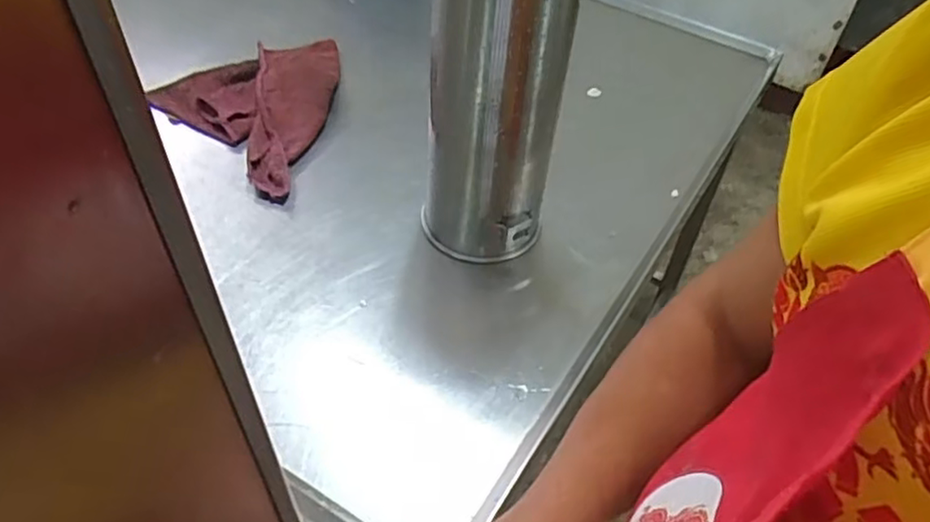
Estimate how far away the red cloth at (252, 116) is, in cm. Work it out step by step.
Opposite edges: (146, 94), (336, 94)
Physical size: about 26.8 cm
Size in pixels = 336 - 146 = 190 px
Focal length: about 650 px
Distance from the camera = focal length * physical size / size in pixels = 650 * 26.8 / 190 = 91.7 cm
